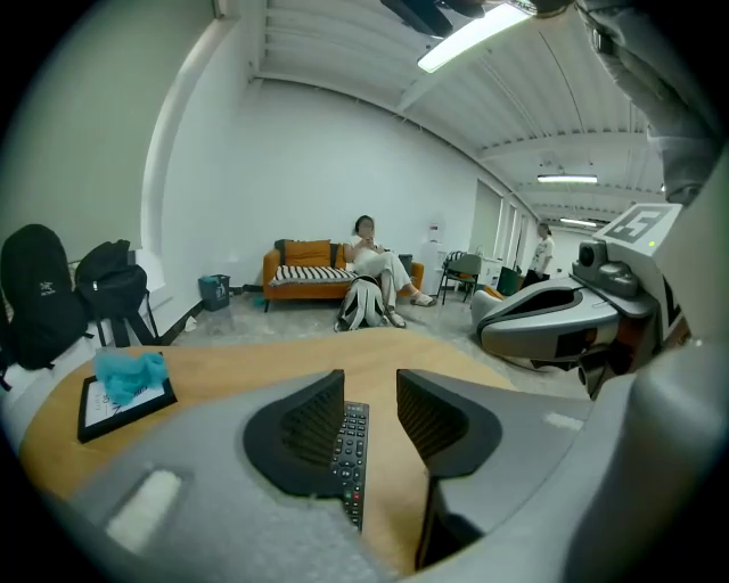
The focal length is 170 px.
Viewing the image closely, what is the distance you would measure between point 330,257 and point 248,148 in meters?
1.666

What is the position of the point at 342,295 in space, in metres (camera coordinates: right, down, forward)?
(-0.232, 0.100, 1.674)

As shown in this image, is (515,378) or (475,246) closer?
(515,378)

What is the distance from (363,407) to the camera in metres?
0.227

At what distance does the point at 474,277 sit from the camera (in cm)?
218.8

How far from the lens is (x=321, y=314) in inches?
63.66

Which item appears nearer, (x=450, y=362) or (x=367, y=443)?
(x=367, y=443)

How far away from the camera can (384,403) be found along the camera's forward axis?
0.851 ft

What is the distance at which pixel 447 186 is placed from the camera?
2542 mm

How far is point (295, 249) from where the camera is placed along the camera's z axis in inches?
72.11

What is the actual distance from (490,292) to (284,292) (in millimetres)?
1847

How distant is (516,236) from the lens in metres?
4.008

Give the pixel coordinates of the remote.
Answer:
(352, 450)

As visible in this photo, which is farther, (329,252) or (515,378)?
(329,252)

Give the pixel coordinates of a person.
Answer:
(371, 255)

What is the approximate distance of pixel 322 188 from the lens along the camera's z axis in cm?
189.9

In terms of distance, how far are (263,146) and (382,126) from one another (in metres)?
1.592

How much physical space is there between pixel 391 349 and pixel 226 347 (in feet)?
1.324

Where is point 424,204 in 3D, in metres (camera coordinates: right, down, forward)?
(0.919, -1.276, 2.471)
